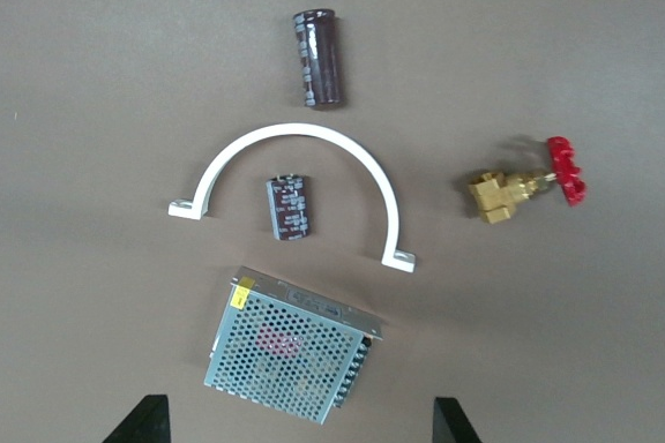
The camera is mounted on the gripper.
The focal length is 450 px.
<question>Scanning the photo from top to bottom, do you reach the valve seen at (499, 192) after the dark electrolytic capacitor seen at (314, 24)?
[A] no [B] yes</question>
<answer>B</answer>
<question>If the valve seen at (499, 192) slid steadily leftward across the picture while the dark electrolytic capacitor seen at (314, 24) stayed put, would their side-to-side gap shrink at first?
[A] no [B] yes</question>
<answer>B</answer>
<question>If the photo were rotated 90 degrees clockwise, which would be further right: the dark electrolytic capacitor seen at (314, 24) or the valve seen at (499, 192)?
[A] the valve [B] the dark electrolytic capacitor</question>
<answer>B</answer>
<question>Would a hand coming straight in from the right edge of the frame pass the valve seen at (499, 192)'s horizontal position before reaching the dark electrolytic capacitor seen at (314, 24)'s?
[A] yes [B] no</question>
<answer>A</answer>
